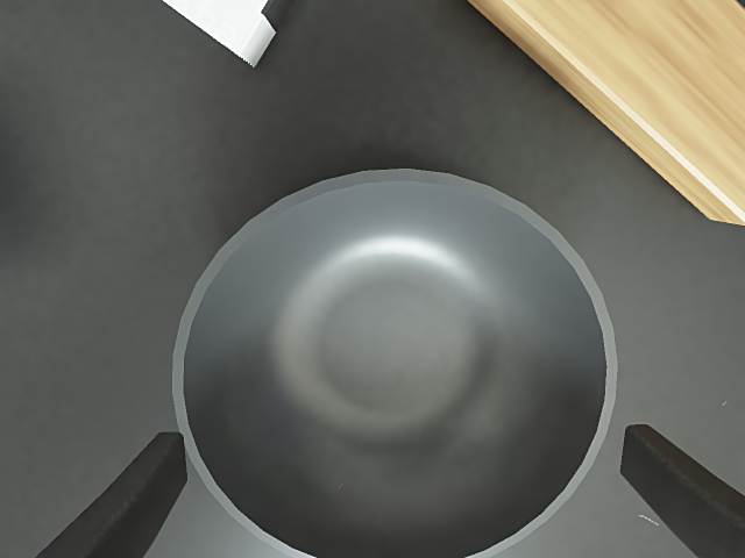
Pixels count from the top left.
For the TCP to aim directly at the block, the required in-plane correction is 7.2 cm to the right and 8.0 cm up.
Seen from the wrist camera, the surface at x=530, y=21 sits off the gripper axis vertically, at 9.5 cm up.
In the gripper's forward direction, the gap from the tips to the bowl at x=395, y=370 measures 7.1 cm.
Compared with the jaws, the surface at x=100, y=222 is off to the left.
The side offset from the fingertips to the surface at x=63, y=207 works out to 10.6 cm to the left.
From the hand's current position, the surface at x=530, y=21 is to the right.
